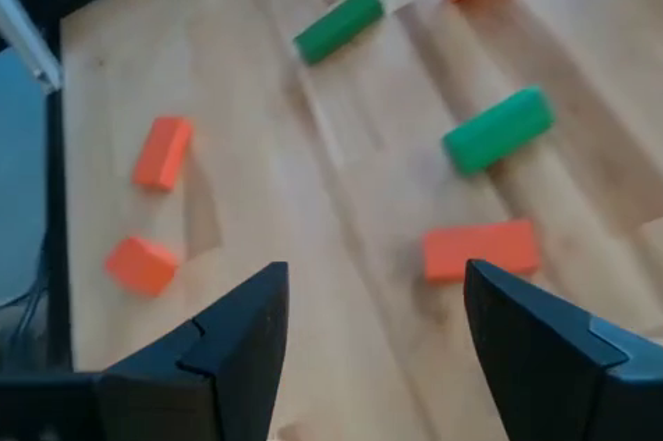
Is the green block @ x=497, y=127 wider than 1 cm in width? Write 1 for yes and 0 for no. 1
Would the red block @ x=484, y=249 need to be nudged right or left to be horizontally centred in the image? left
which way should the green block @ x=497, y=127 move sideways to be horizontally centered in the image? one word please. left
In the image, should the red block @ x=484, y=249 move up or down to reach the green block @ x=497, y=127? up
